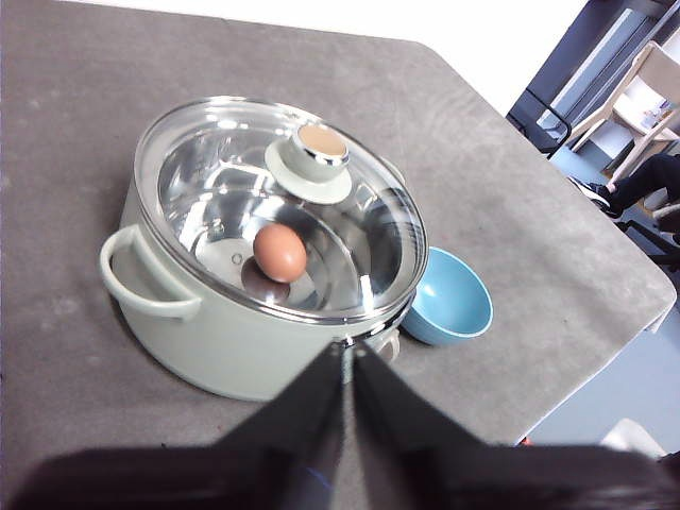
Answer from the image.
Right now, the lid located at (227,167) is 353mm from the gripper tips.
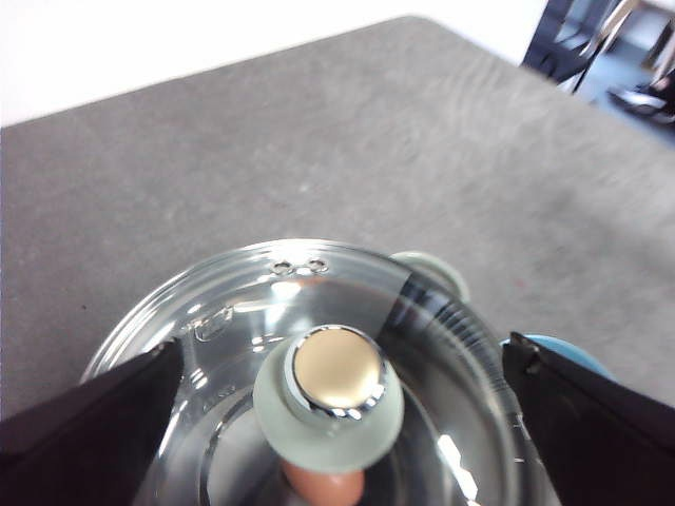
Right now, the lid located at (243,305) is 197mm from the gripper tips.
